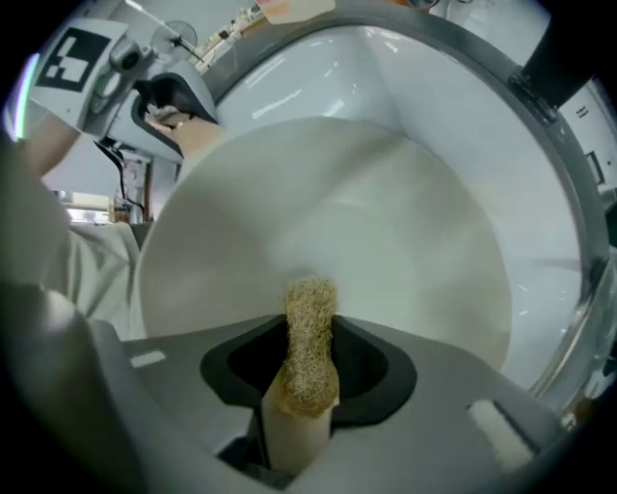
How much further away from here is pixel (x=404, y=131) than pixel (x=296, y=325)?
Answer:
0.046 metres
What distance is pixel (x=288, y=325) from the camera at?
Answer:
0.094 metres
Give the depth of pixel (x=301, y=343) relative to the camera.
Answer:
0.092 metres
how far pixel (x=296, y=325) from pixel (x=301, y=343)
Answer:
0.014 metres
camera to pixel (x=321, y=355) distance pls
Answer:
0.092 metres
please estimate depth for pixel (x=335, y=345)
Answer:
0.092 metres
